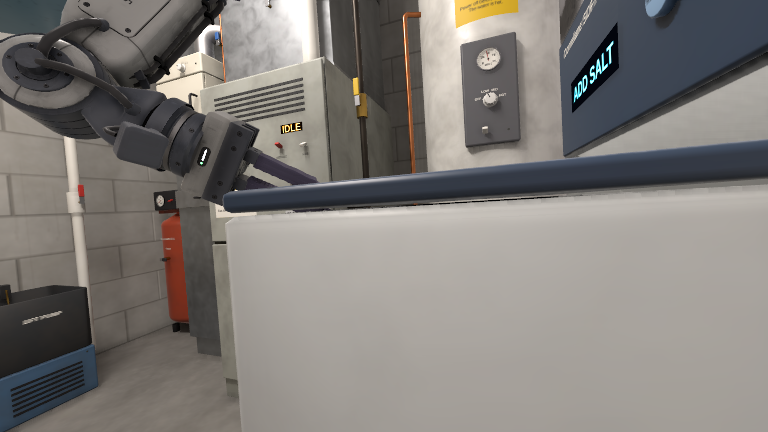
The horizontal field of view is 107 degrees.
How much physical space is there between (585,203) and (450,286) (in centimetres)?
5.6

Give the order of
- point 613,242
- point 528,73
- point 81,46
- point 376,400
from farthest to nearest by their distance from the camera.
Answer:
point 528,73 → point 81,46 → point 376,400 → point 613,242

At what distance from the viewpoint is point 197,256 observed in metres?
1.495

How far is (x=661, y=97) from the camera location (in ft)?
0.546

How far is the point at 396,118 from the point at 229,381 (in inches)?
59.96

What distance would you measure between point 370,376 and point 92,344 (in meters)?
1.821

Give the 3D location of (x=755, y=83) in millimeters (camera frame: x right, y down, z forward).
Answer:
(148, -53, 114)

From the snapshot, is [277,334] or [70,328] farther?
[70,328]

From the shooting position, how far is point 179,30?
0.284 m

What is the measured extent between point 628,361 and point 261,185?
299 millimetres

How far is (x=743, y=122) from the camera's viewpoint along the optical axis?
120 millimetres

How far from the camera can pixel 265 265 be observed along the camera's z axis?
14.4cm

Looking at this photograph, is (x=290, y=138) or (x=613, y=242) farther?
(x=290, y=138)

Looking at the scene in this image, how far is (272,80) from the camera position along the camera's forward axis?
1003 mm

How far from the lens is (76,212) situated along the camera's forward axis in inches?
54.34

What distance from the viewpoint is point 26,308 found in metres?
1.103

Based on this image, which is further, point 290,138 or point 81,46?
point 290,138

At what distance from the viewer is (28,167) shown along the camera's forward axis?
55.33 inches

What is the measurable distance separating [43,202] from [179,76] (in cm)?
98.9

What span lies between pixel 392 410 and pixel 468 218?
91 mm

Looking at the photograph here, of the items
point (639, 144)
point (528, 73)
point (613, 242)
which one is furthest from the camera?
point (528, 73)

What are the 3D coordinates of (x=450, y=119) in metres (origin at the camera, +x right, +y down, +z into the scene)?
(0.236, -0.343, 1.014)

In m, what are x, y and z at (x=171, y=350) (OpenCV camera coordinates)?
(-1.202, 0.761, 1.613)
